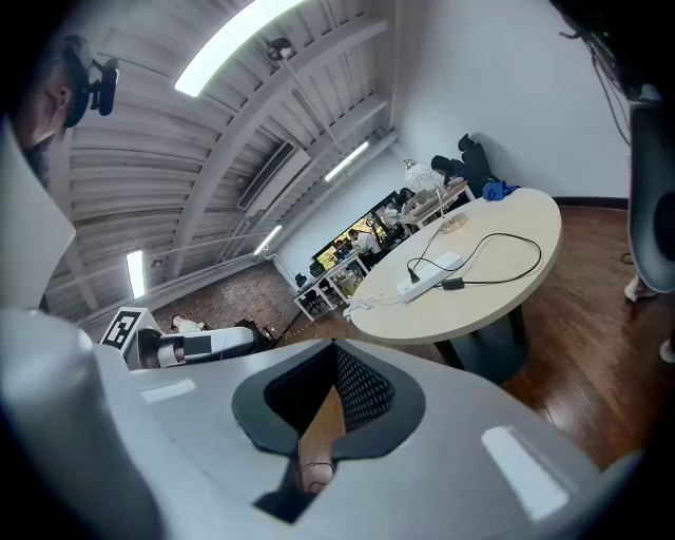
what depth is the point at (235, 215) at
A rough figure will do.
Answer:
I'd estimate 295 cm.
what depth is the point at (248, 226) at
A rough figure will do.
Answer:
I'd estimate 318 cm.
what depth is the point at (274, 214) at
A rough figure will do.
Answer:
I'd estimate 403 cm.
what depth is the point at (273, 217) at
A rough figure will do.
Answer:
I'd estimate 412 cm.
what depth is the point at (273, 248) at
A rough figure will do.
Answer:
I'd estimate 489 cm.
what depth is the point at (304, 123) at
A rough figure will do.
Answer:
I'd estimate 210 cm.
